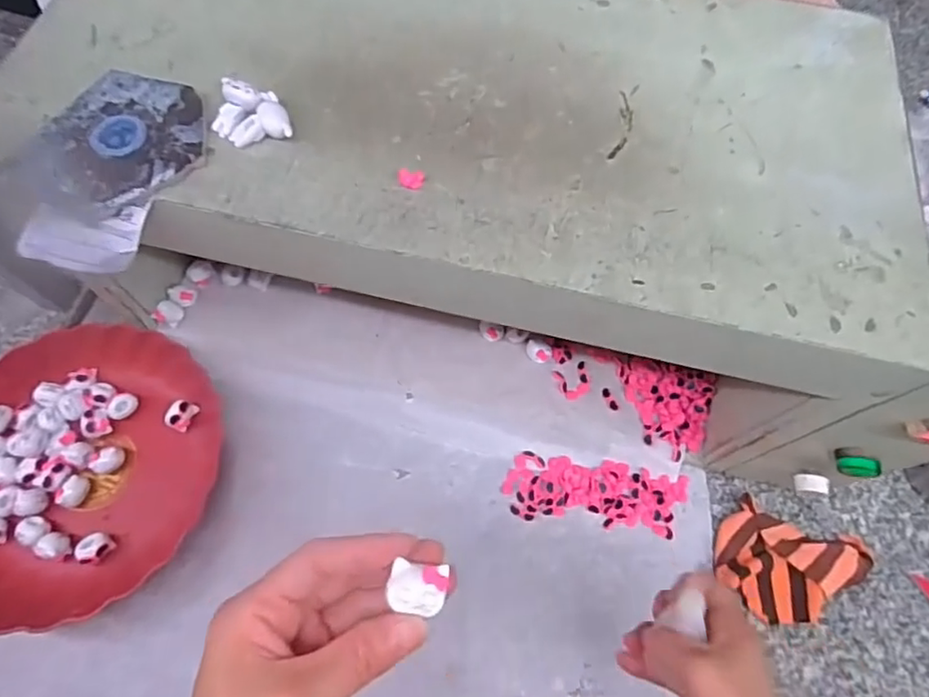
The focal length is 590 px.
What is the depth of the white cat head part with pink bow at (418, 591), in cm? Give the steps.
Edges: (385, 587), (450, 587)
Physical size ≈ 2.8 cm
Apparent size = 450 − 385 = 65 px
Distance = focal length × physical size / apparent size = 590 × 2.8 / 65 = 25.4 cm
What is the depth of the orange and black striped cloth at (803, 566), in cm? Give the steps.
Edges: (720, 521), (864, 579)
Physical size ≈ 13.7 cm
Apparent size = √((864 − 720)² + (579 − 521)²) = 155 px
Distance = focal length × physical size / apparent size = 590 × 13.7 / 155 = 52.1 cm
